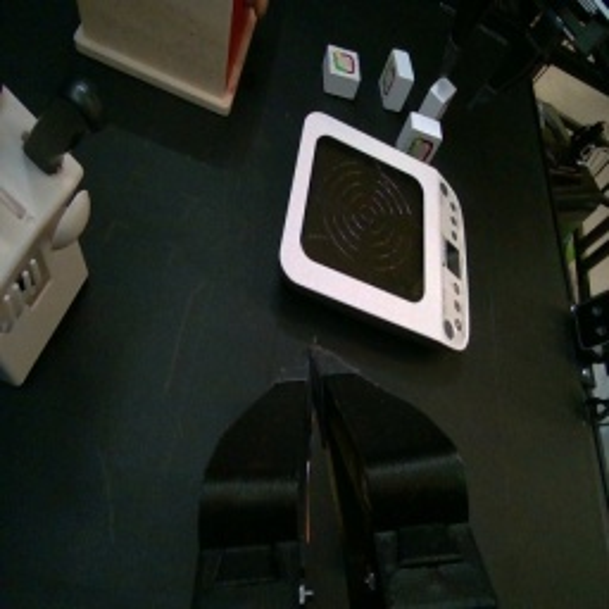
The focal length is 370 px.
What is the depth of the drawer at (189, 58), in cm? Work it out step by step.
Actual span ≈ 15.9 cm
Edge pixels: (93, 58), (246, 58)
Span in pixels = 246 - 93 = 153 px
Distance from the camera = focal length · actual span / span in pixels = 370 · 15.9 / 153 = 38.5 cm
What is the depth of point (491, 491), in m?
0.340
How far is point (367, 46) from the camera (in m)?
0.523
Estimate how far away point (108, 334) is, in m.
0.293
